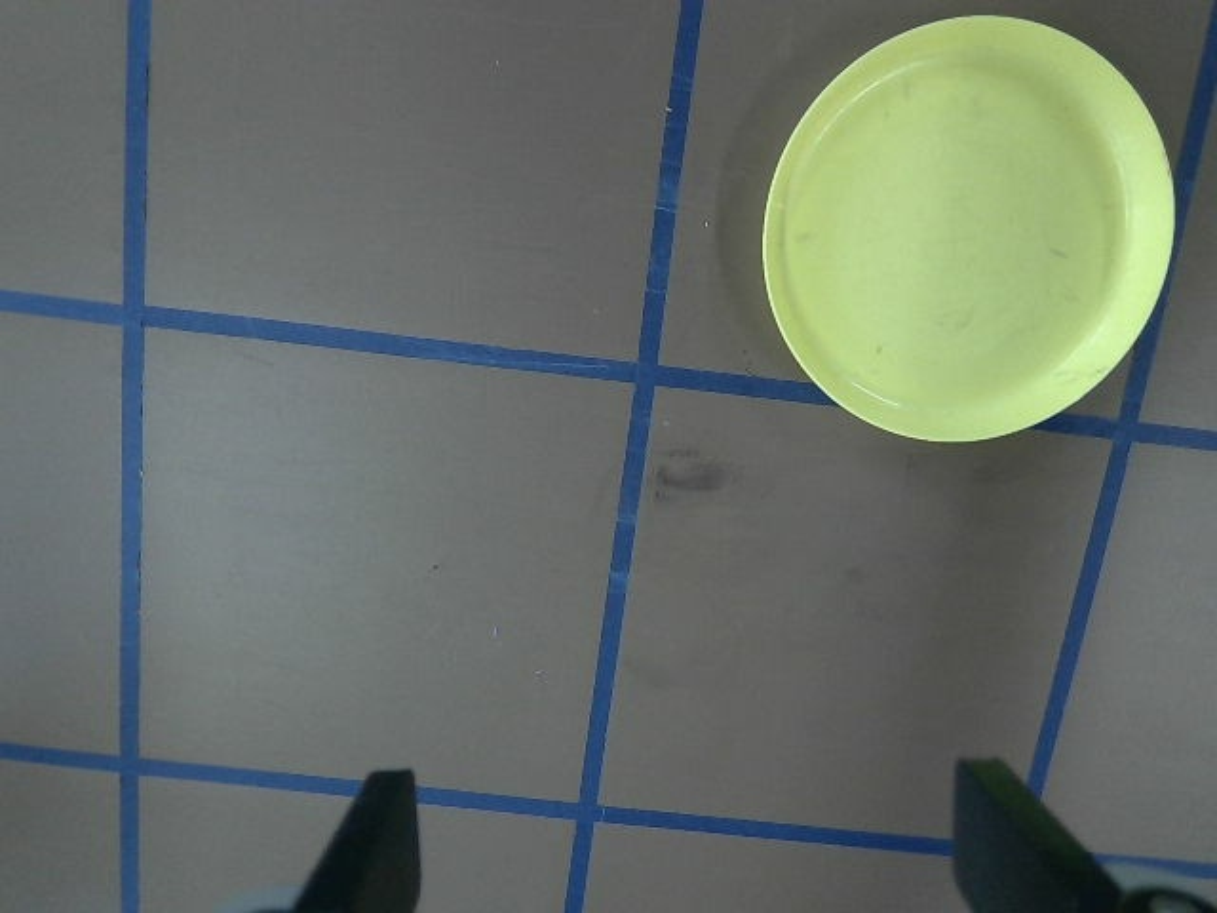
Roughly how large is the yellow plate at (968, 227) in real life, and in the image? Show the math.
Actual span ≈ 18.7 cm
Edges: (814, 383), (1122, 75)
Span in the image = √((1122 − 814)² + (383 − 75)²) = 436 px
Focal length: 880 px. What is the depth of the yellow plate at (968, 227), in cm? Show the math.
Distance from the camera = focal length × actual span / span in the image = 880 × 18.7 / 436 = 37.7 cm
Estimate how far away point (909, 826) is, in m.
0.483
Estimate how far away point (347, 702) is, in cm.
46.3
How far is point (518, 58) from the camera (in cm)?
39.6
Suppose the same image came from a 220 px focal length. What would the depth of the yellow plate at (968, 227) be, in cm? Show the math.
Distance from the camera = focal length × actual span / span in the image = 220 × 18.7 / 436 = 9.4 cm
